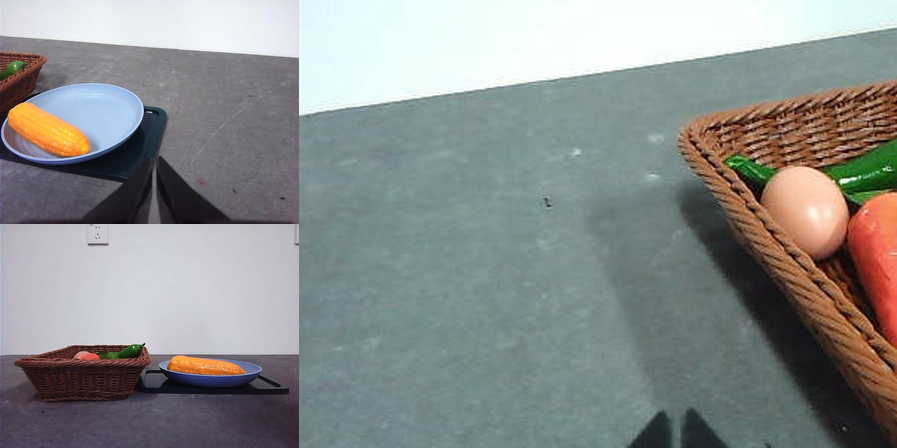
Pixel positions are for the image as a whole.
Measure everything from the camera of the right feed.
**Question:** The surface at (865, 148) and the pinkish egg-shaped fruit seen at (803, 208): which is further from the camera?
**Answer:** The surface at (865, 148) is the more distant one.

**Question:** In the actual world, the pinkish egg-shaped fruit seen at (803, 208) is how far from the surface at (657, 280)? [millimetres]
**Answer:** Roughly 94mm in a straight line.

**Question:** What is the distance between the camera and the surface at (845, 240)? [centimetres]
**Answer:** 34.3cm.

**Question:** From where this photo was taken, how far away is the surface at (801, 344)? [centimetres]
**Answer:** I'd say 31.8cm.

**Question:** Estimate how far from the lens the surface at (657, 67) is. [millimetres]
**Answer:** Roughly 735mm from the viewpoint.

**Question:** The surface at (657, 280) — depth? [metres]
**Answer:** 0.385m, roughly.

